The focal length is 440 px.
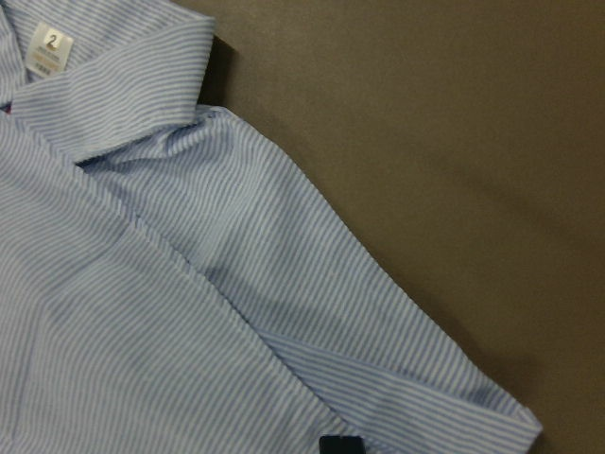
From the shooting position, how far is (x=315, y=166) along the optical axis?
0.184 metres

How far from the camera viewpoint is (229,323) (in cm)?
17.3

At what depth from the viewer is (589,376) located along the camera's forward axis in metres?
0.153

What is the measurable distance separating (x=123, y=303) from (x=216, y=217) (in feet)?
0.168

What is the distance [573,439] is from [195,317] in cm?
14.5

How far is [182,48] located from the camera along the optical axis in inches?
7.24

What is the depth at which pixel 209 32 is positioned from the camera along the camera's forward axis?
0.607 ft

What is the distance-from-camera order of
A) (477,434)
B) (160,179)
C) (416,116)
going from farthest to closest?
(160,179) > (416,116) > (477,434)

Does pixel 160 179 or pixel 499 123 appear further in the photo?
pixel 160 179

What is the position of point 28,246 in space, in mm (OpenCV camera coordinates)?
(-115, 9, 182)

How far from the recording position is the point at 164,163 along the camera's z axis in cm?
19.9

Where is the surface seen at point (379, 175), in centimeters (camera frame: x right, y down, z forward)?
(3.1, -2.0, 17.7)

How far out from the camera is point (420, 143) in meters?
0.174

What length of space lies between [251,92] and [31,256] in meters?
0.115

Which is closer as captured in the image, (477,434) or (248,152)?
(477,434)

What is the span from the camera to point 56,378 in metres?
0.174

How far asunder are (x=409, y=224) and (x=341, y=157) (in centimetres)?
3.9

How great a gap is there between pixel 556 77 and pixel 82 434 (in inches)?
9.16

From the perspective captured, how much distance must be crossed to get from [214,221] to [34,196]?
8.6 centimetres

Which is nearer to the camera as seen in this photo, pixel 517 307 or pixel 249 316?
pixel 517 307

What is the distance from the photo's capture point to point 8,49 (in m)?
0.218

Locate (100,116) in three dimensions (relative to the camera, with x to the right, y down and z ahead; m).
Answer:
(-0.093, -0.050, 0.200)

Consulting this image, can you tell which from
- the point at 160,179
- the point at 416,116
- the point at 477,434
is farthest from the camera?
the point at 160,179
